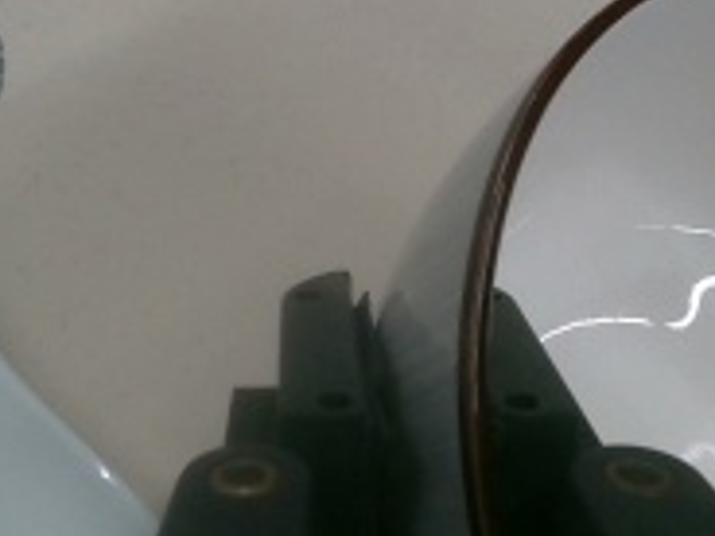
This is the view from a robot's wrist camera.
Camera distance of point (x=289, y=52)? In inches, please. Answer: I'd estimate 6.9 in.
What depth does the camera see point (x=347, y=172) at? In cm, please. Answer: I'd say 17.3 cm.
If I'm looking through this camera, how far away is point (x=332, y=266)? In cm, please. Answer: Its depth is about 16.4 cm.
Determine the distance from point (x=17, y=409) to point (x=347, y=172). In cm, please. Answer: Approximately 8.0 cm.
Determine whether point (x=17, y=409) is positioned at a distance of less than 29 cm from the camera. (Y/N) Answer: Y.
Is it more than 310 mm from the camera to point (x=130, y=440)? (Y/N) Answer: N.
